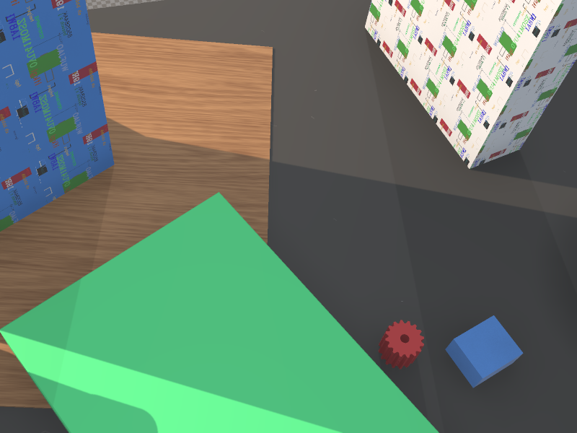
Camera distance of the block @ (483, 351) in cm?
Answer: Around 50.9 cm.
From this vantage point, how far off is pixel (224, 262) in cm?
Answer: Looks like 51.6 cm.
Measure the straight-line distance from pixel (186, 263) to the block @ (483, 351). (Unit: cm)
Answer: The distance is about 22.2 cm.
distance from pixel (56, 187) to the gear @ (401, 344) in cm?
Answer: That's roughly 28.6 cm.
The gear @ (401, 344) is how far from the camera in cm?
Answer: 50.3 cm from the camera.
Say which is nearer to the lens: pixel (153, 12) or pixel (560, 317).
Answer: It's pixel (560, 317).
